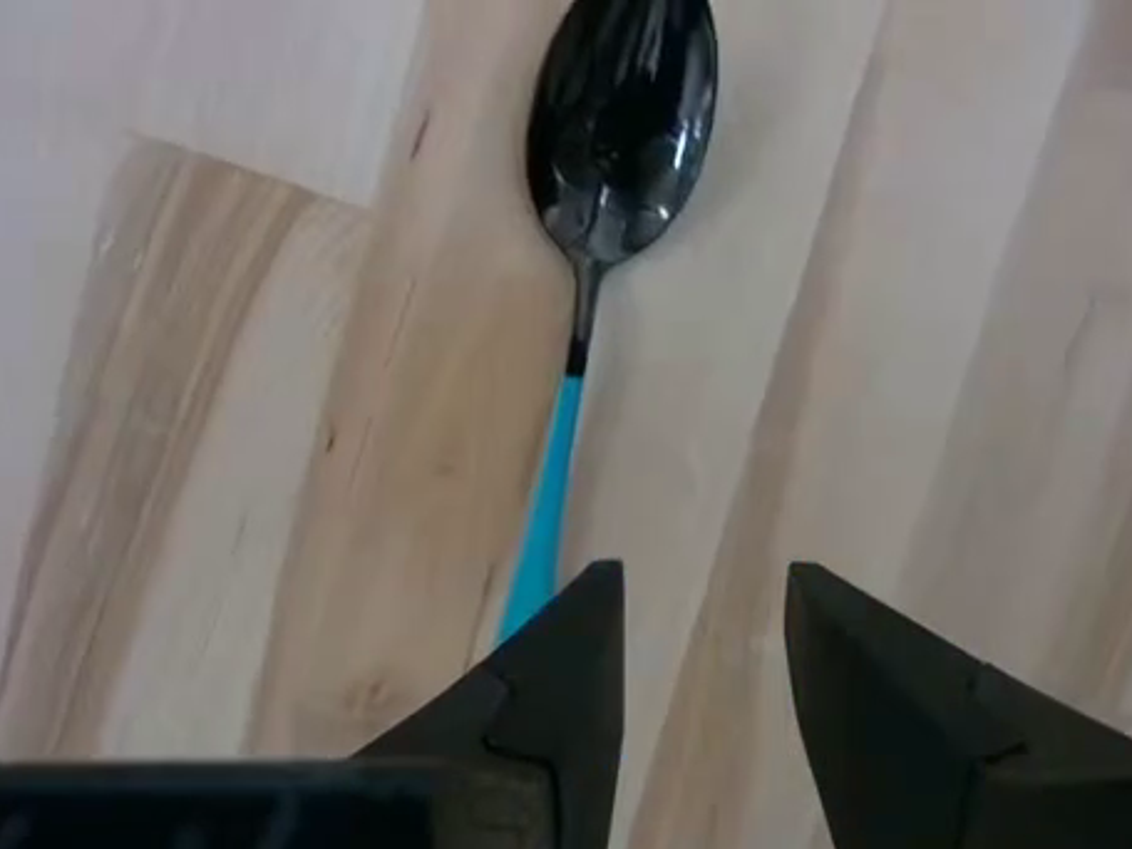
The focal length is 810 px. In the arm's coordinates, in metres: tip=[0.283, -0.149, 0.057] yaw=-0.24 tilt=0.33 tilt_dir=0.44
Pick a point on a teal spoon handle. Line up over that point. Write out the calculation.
Teal spoon handle: pixel (532, 582)
Spot straight below the gripper: (606, 502)
Error right in the image ≈ -0.016 m
Error up in the image ≈ -0.016 m
Image right, in the arm's axes = (cos(yaw), sin(yaw)) = (cos(-0.24), sin(-0.24)) = (0.971, -0.238)
Image up, in the arm's axes = (-sin(yaw), cos(yaw)) = (0.238, 0.971)
Move = error right · image right + error up · image up = -0.016 · (0.971, -0.238) + (-0.016) · (0.238, 0.971) = (-0.019, -0.012) m
Goal = tip + move = (0.283, -0.149) + (-0.019, -0.012) = (0.264, -0.161) m
Length of the move = √((-0.019)² + (-0.012)²) = 0.022 m
Lined up to begin with (within 0.02 m)? 0.022 ≥ 0.02, so no
